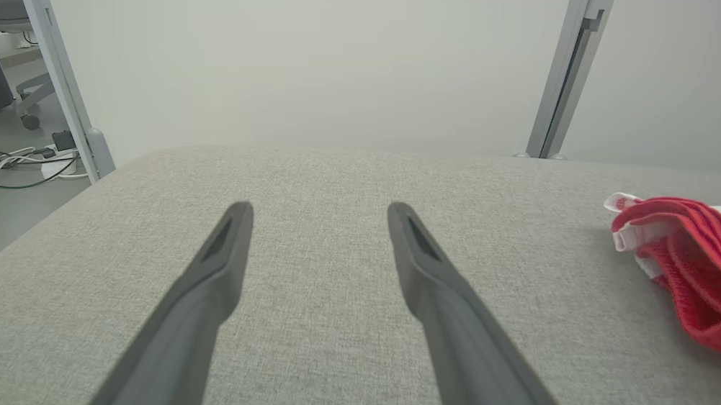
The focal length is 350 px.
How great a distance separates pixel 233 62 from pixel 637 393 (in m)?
0.75

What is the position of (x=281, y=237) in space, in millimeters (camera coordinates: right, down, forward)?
(-64, 29, 282)

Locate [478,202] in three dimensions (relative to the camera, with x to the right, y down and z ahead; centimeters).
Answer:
(10.7, 0.0, 33.2)

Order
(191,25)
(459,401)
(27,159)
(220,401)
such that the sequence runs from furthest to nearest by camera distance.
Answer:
(27,159) > (191,25) > (220,401) > (459,401)

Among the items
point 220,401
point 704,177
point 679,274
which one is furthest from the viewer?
point 704,177

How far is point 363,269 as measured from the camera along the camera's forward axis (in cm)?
25.6

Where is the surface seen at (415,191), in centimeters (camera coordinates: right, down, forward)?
(5.3, -1.0, 34.8)

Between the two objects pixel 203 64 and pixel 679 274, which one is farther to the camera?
pixel 203 64

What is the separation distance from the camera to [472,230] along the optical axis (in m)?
0.29

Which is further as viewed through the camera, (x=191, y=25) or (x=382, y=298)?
(x=191, y=25)

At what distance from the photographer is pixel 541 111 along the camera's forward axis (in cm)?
69.3

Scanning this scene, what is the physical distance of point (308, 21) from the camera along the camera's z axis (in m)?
0.63

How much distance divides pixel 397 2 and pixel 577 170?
0.41 metres

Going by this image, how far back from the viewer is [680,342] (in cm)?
21.3

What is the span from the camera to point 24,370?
0.18m

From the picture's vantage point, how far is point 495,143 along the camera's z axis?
73.4cm

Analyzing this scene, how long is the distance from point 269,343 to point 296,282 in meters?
0.05

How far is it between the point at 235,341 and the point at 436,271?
0.553 feet

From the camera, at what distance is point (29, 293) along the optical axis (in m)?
0.23

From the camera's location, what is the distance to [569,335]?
0.22 meters

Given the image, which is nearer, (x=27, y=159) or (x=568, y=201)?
(x=568, y=201)

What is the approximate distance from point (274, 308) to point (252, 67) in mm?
601

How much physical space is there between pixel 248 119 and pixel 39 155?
104.1 centimetres
